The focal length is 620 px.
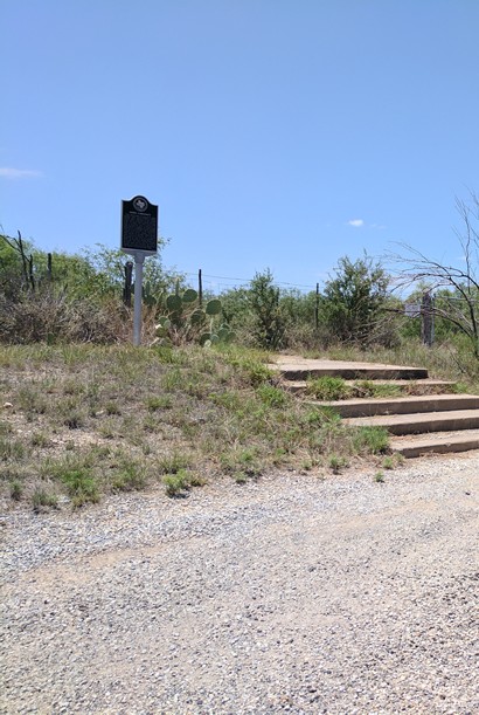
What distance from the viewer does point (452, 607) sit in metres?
3.38

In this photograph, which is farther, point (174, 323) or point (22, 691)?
point (174, 323)

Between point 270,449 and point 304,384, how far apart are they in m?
1.95

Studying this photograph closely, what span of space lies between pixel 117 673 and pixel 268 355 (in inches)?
274

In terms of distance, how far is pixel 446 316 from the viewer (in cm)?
1310

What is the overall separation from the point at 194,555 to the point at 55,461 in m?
1.74

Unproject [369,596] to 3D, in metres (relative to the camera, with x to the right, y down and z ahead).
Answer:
(0.74, 1.35, 3.50)

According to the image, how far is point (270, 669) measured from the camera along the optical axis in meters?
2.77

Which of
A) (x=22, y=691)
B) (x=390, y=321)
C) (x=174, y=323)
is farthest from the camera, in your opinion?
(x=390, y=321)

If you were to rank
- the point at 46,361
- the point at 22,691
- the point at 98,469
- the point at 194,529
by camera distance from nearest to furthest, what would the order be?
the point at 22,691, the point at 194,529, the point at 98,469, the point at 46,361

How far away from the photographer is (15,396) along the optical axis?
6504 millimetres

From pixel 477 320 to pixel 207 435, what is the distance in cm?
964

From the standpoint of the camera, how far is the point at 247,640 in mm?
2996

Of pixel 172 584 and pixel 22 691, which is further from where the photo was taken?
pixel 172 584

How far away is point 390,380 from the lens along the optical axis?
9.17 metres

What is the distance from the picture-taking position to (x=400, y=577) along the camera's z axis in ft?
12.3

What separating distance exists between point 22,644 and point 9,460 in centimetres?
242

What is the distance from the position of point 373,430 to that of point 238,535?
317cm

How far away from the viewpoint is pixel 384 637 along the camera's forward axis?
10.0ft

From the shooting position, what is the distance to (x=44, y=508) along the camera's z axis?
4461 mm

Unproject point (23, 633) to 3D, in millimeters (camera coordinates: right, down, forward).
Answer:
(-1036, 1326, 2975)

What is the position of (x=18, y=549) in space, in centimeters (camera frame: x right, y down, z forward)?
(-138, 119, 386)

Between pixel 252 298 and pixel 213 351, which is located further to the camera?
pixel 252 298
